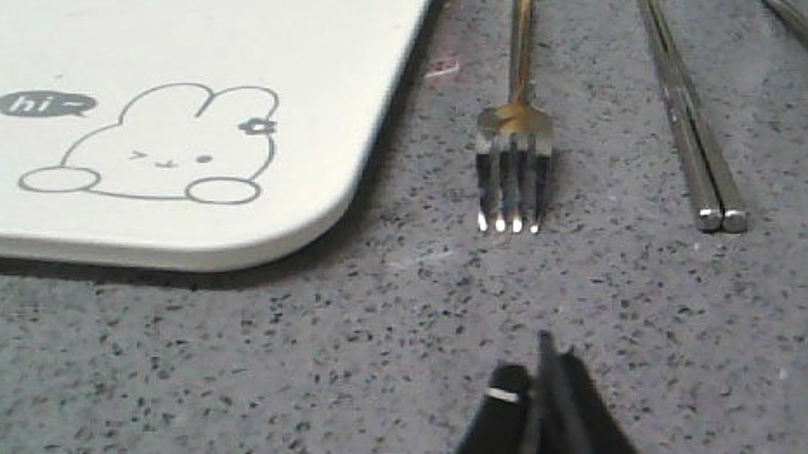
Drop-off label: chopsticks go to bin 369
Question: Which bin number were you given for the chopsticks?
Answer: The chopsticks go to bin 369.

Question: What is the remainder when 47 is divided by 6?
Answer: The remainder is 5, since 6 times 7 is 42.

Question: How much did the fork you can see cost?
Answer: I can't tell what the fork cost from a photo.

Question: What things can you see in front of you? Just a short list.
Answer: White board with bunny drawing, fork, metal chopsticks, speckled grey surface

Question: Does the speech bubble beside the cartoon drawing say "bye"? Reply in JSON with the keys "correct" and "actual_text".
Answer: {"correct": false, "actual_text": "hi ~"}

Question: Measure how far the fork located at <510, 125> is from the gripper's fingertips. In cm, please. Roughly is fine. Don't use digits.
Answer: Fifteen centimetres.

